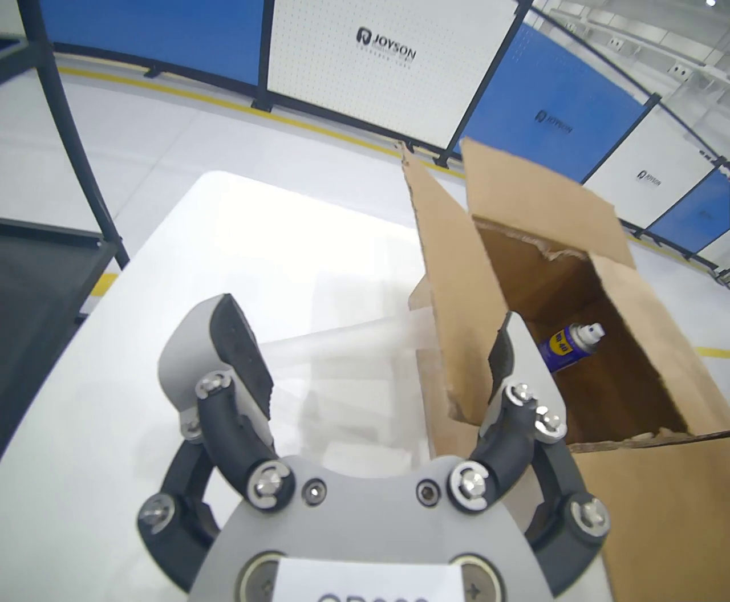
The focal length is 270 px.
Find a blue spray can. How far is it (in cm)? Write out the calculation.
Position in the image: (571, 342)
Edges: (564, 328), (581, 359)
Span in pixels = sqrt((581 - 564)**2 + (359 - 328)**2) = 35 px
Actual span ~ 4.3 cm
Depth = focal length * actual span / span in pixels = 270 * 4.3 / 35 = 33.2 cm
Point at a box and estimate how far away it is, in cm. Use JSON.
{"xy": [548, 199], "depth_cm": 35.2}
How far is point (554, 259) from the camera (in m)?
0.346
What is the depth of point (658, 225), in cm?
289.4
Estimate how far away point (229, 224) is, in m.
0.398
